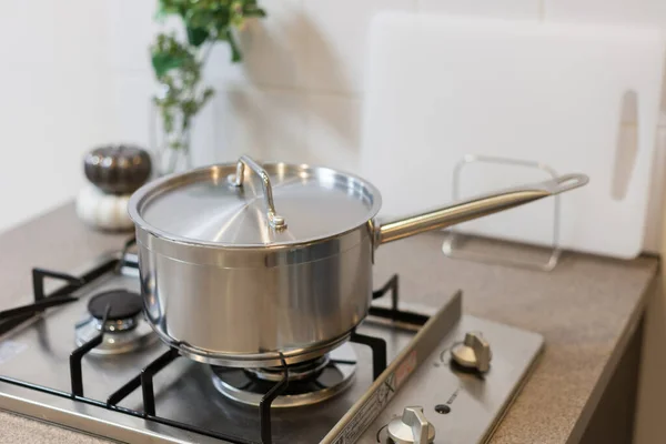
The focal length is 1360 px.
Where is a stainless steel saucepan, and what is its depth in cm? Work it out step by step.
Position in the image: (272, 256)
Endpoints: (142, 283), (585, 180)
Apparent size = sqrt((585 - 142)^2 + (283 - 180)^2) = 455 px
True size ≈ 36.8 cm
Distance = focal length * true size / apparent size = 1360 * 36.8 / 455 = 110.0 cm
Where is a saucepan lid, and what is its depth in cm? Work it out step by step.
Position in the image: (253, 204)
Endpoints: (129, 209), (380, 200)
Apparent size = sqrt((380 - 129)^2 + (209 - 200)^2) = 251 px
True size ≈ 21.3 cm
Distance = focal length * true size / apparent size = 1360 * 21.3 / 251 = 115.4 cm
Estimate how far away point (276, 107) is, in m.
1.582
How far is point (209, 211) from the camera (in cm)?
113.6
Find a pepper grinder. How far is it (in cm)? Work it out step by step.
Position in the image: (111, 185)
Endpoints: (94, 226), (128, 145)
Apparent size = sqrt((128 - 94)^2 + (226 - 145)^2) = 88 px
True size ≈ 9.6 cm
Distance = focal length * true size / apparent size = 1360 * 9.6 / 88 = 148.4 cm
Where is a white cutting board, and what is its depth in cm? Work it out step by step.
Position in the image: (516, 120)
Endpoints: (367, 91), (652, 149)
Apparent size = sqrt((652 - 367)^2 + (149 - 91)^2) = 291 px
True size ≈ 30.2 cm
Distance = focal length * true size / apparent size = 1360 * 30.2 / 291 = 141.1 cm
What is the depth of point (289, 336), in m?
1.089
